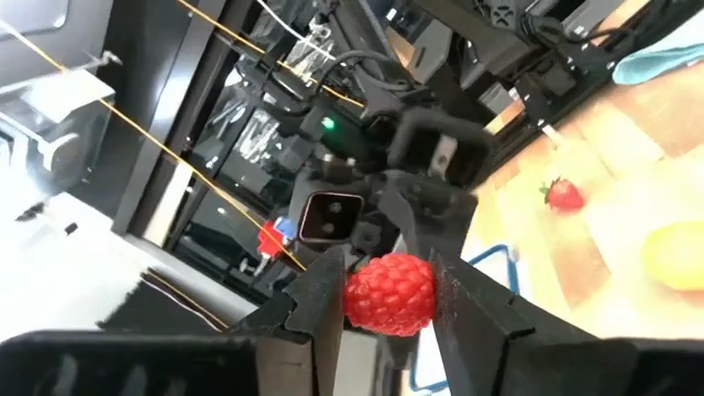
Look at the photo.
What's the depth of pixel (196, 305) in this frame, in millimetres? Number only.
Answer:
4372
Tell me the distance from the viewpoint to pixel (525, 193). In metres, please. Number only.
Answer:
0.495
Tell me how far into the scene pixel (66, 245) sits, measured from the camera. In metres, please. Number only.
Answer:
3.833
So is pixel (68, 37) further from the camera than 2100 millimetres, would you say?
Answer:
Yes.
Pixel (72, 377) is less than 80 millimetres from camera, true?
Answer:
Yes.
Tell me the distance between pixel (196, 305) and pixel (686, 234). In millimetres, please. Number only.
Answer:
4838
